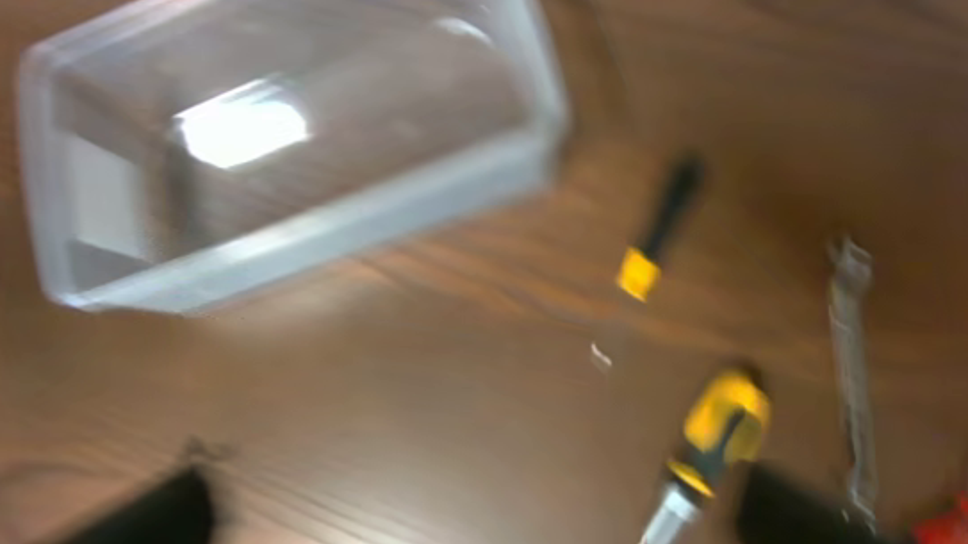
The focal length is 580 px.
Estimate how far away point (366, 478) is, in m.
0.381
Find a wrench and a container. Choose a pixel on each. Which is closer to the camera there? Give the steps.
Wrench: at (851, 286), depth ≈ 35.0 cm
Container: at (275, 118), depth ≈ 45.3 cm
Compare the depths: 35.0 < 45.3
Closer: wrench
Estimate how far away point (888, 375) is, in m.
0.336
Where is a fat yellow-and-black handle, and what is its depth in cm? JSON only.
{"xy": [728, 421], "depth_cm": 32.3}
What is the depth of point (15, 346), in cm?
45.5
